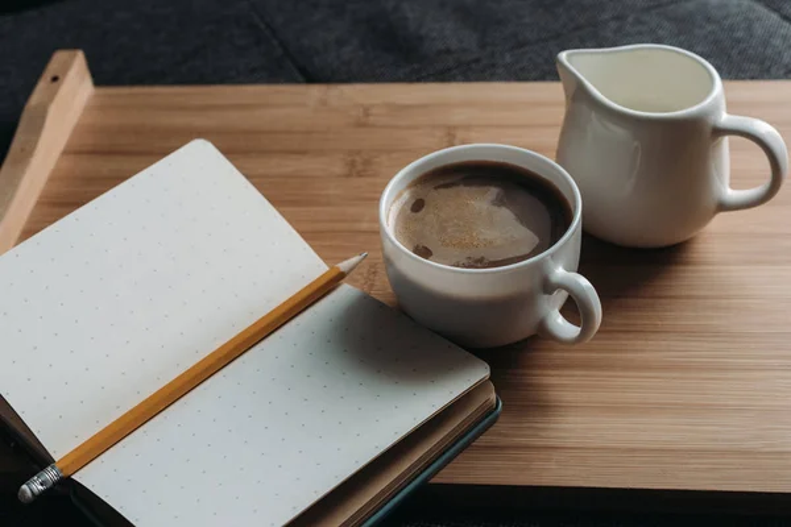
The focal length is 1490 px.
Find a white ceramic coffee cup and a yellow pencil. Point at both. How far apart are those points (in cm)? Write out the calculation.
White ceramic coffee cup: at (495, 286), depth ≈ 61.6 cm
Yellow pencil: at (185, 382), depth ≈ 62.2 cm
Difference in the image plane ≈ 13.5 cm
Depth difference = 62.2 - 61.6 = 0.6 cm
Total distance = sqrt(difference in the image plane^2 + depth difference^2) = sqrt(13.5^2 + 0.6^2) = 13.5 cm
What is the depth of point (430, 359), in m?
0.627
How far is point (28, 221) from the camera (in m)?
0.758
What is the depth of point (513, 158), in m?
0.669
